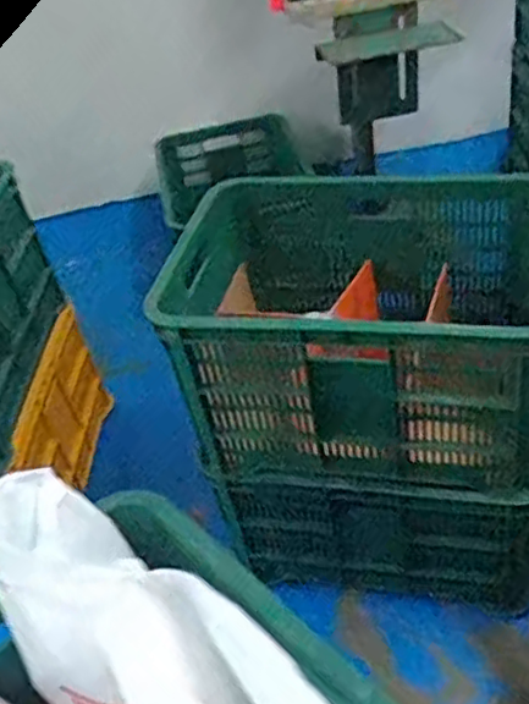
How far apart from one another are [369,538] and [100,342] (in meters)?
0.764

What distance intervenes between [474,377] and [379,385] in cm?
11.6

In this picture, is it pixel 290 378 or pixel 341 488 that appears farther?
pixel 341 488

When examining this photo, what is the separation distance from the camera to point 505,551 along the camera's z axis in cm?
106.6

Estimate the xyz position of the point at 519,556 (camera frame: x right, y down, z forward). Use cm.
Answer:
(37.1, 29.7, 106.3)

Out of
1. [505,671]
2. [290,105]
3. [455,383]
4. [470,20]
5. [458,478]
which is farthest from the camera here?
[290,105]

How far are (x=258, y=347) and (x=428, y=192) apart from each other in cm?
37.7

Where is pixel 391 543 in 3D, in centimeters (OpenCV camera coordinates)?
(19.3, 29.0, 112.3)

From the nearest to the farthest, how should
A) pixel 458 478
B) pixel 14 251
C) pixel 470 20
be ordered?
1. pixel 458 478
2. pixel 14 251
3. pixel 470 20

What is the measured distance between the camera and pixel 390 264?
118.4 cm

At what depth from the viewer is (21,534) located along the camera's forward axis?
64.0cm

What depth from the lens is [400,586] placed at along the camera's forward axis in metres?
1.168

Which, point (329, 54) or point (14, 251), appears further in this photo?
point (329, 54)

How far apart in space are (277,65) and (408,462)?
1.155 metres

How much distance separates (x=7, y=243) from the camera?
125.5 centimetres

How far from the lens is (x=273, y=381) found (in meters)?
0.955

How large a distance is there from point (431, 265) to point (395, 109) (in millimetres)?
725

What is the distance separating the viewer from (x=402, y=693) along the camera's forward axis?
118.5cm

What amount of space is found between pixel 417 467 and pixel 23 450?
2.120 feet

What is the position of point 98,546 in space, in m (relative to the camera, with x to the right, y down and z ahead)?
(-0.147, 0.173, 0.675)

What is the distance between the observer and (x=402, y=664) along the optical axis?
3.882ft

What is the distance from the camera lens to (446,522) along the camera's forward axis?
1061mm

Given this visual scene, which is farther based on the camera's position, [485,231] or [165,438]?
[165,438]
